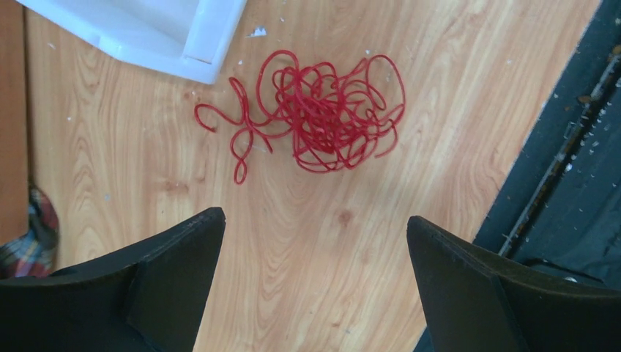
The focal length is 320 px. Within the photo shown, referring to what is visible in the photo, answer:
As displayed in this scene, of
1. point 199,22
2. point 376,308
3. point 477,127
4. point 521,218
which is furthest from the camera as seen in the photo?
point 376,308

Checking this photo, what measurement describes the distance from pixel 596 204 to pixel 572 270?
0.206 feet

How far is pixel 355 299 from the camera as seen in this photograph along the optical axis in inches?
12.81

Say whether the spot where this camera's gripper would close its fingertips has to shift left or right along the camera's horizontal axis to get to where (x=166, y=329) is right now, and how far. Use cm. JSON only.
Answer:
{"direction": "left", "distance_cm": 4.5}

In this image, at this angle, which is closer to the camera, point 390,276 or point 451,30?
point 451,30

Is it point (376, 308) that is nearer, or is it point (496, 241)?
point (496, 241)

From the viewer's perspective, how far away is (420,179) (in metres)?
0.270

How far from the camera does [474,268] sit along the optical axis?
8.6 cm

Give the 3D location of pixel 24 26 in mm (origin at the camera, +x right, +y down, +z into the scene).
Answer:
(-254, -132, 273)

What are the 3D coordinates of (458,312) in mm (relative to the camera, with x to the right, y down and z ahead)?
(43, 40, 95)

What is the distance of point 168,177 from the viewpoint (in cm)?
30.7

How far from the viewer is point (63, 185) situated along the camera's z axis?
32.9 cm

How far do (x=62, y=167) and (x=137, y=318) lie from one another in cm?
32.6

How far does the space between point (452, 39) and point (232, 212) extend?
0.788 feet

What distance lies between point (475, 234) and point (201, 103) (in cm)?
26.8

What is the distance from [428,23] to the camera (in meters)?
0.228

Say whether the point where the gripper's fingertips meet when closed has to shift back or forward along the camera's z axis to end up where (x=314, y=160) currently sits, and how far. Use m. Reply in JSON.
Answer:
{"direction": "forward", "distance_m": 0.130}

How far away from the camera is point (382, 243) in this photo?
297mm

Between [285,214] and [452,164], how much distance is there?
0.506 feet

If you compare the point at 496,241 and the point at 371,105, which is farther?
the point at 496,241

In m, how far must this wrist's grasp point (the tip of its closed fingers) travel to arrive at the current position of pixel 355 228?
0.154

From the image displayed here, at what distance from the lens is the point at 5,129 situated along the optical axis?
0.280 meters

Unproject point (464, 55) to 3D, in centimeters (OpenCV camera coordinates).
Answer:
(11.0, -9.1, 23.2)

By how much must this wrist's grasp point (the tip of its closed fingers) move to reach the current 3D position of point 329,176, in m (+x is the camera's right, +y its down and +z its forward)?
(0.012, -0.021, 0.132)

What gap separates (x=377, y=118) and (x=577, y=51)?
0.501 ft

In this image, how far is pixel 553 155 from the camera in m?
0.255

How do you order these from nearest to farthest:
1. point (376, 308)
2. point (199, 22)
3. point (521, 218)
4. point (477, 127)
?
point (199, 22)
point (477, 127)
point (521, 218)
point (376, 308)
